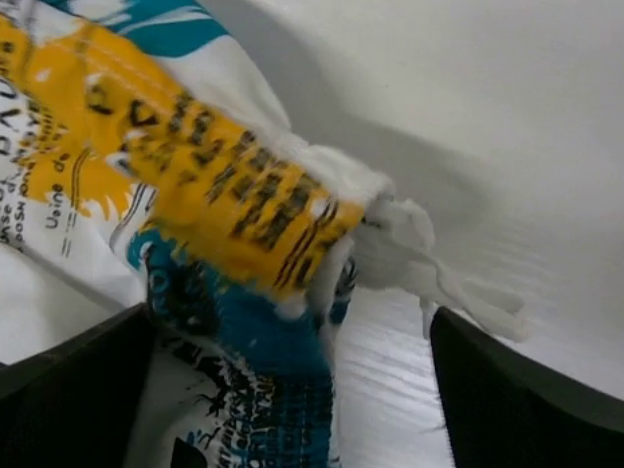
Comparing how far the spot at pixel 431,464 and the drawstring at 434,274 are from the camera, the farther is the spot at pixel 431,464.
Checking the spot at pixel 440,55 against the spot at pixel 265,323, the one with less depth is the spot at pixel 265,323.
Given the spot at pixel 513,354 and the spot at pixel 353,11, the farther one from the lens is the spot at pixel 353,11.
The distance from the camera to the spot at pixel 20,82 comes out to 0.127 m.
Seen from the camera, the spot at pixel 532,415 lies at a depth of 0.081 m.
